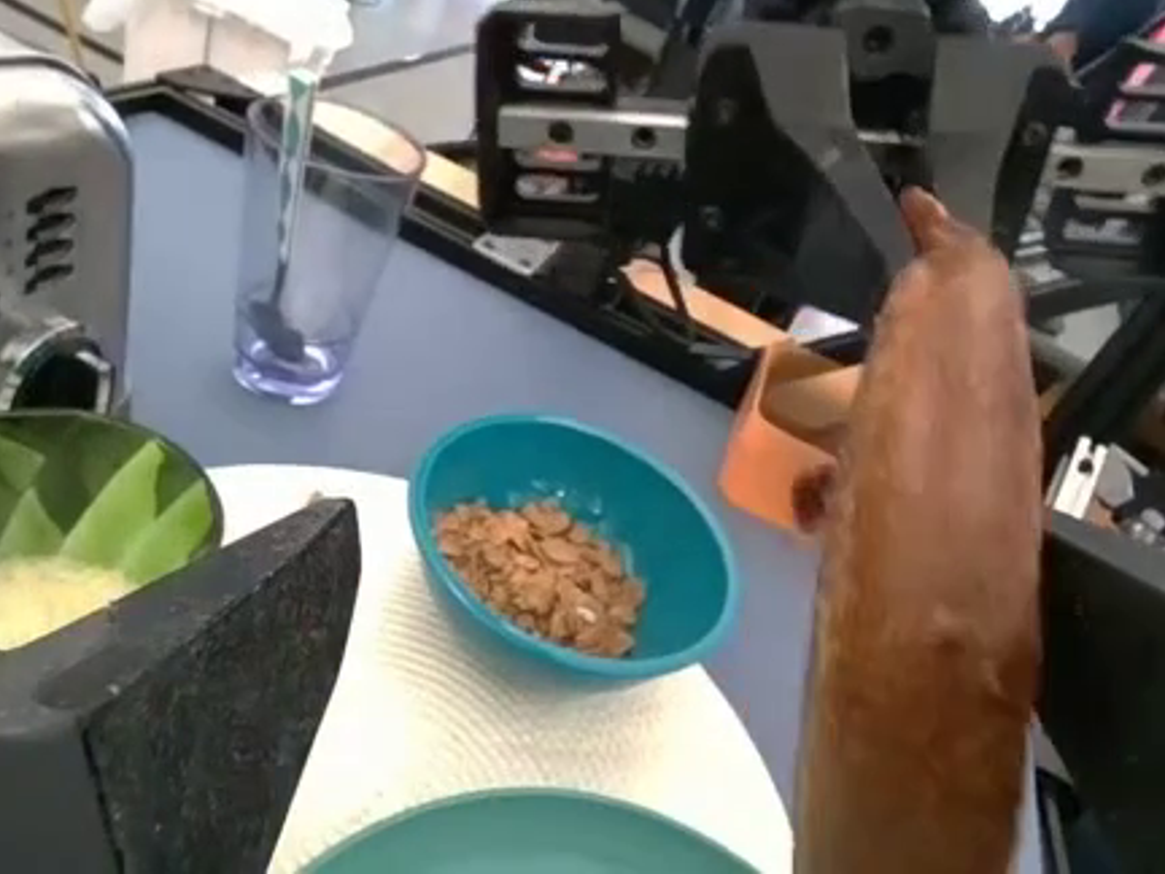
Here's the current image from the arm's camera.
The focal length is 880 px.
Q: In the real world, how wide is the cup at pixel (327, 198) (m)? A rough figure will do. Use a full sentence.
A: To fit around the cup at pixel (327, 198), the fingers should spread 0.07 metres.
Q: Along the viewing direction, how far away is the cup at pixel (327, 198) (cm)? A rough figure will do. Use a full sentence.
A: The cup at pixel (327, 198) has a depth from the camera of 42 centimetres.
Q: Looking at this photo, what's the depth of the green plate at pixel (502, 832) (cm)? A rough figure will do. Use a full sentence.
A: The green plate at pixel (502, 832) lies at roughly 31 centimetres from the camera.
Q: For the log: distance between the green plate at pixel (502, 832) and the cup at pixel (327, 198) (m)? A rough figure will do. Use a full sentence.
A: The estimated distance from the cup at pixel (327, 198) to the green plate at pixel (502, 832) is 0.29 metres.
